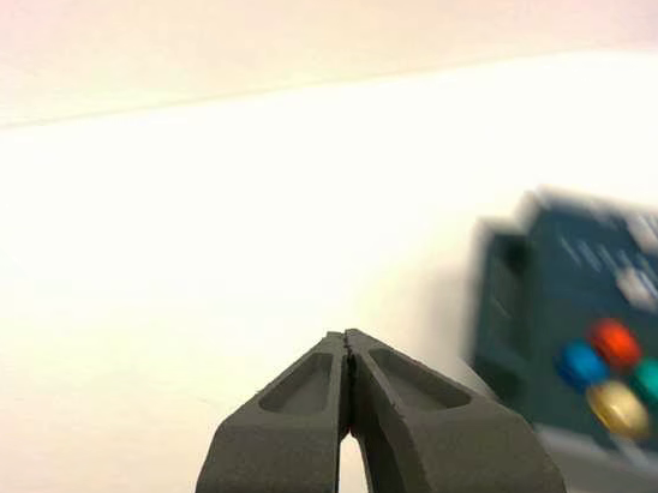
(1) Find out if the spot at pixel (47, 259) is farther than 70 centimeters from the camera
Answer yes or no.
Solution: no
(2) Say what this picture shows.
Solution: A dark gripper reaches in from the bottom over a bright, pale surface, with a blurry dark box bearing colourful round parts at the right.
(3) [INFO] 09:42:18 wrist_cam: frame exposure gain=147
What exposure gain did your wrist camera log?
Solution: The logged exposure gain was 147.
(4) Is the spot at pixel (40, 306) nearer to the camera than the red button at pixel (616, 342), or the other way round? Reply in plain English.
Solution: The red button at pixel (616, 342), by the look of it.
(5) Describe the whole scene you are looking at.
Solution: Most of the view is a very bright, nearly white surface with a pinkish strip along the top. A blurry dark blue-green object with red, blue, green and yellow round parts sits at the right edge. Your dark grey gripper fingers point in from the bottom, with their tips together or nearly so.
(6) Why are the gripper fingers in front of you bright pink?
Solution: They aren't pink; the gripper fingers are dark grey.
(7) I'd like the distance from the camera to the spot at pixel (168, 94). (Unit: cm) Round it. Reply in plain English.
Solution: The depth is 57 centimeters.
